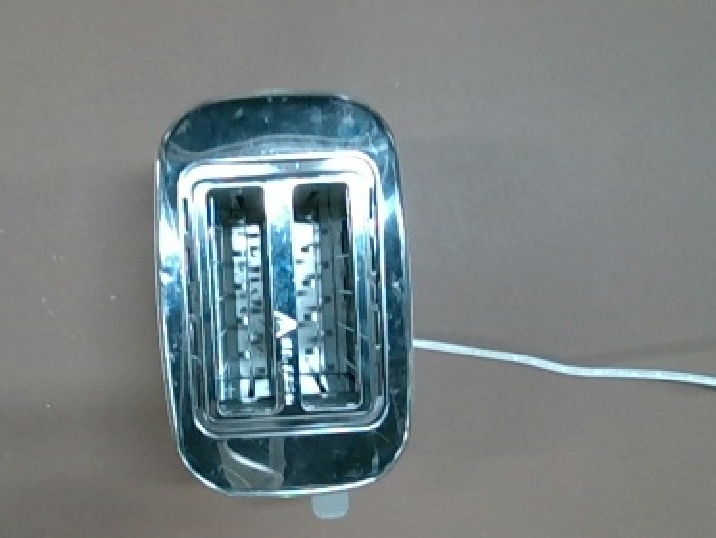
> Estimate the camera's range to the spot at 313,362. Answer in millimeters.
489
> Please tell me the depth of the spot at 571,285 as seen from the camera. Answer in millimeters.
663
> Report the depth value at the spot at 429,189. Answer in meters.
0.65
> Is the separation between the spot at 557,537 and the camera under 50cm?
no
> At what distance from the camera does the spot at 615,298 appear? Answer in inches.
26
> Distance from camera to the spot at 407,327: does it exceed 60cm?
no
